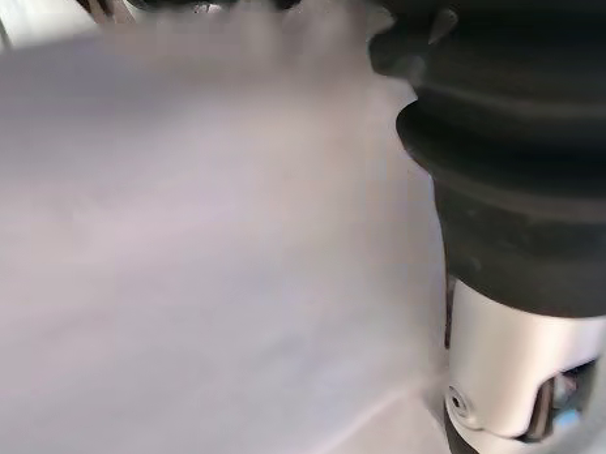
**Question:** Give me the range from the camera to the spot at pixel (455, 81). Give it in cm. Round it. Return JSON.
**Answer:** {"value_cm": 7}

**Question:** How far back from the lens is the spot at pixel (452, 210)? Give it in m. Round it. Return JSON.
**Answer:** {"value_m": 0.09}

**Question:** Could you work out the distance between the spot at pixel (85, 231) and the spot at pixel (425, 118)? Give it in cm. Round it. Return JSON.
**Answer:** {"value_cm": 9}

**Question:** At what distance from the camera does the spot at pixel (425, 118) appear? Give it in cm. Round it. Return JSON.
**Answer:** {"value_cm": 8}

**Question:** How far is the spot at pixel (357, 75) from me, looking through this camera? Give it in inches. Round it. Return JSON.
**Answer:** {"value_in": 5}

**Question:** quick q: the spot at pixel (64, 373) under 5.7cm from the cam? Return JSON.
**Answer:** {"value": false}

